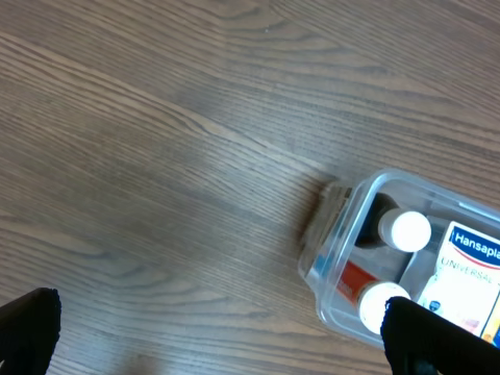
What's the distance between the gripper's fingertips and the container near (x=400, y=267)?
Options: 33.8cm | 52.3cm | 21.9cm
-> 33.8cm
